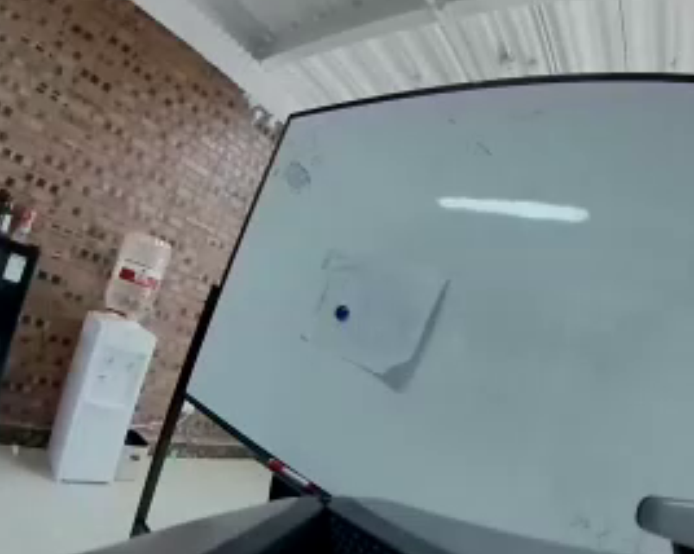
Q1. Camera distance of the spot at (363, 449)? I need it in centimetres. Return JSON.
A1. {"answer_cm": 64}

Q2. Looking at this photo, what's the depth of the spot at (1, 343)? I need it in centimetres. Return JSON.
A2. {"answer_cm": 115}

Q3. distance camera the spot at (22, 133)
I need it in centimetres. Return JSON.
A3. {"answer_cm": 131}

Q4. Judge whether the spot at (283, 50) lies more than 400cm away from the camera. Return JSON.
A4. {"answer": false}

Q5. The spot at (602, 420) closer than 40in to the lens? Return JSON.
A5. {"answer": true}

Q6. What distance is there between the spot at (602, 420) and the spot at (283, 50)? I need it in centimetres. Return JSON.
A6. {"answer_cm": 221}

